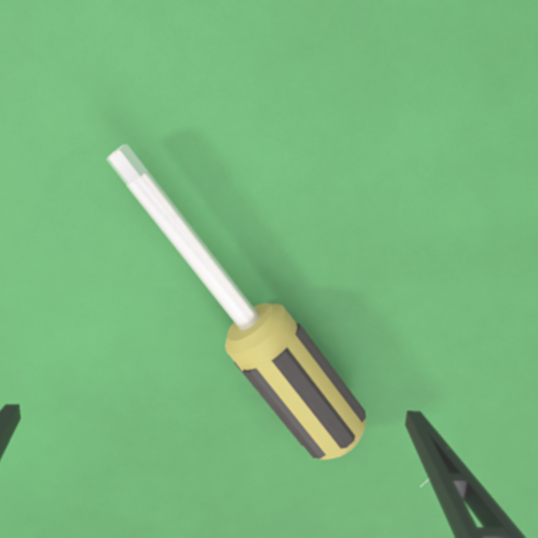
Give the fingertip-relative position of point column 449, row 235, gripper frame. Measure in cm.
7.7 to the right, 2.3 up, 6.8 forward
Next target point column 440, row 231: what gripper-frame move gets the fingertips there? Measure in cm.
7.4 to the right, 2.4 up, 6.8 forward
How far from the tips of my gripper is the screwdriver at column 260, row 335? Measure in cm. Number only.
5.1
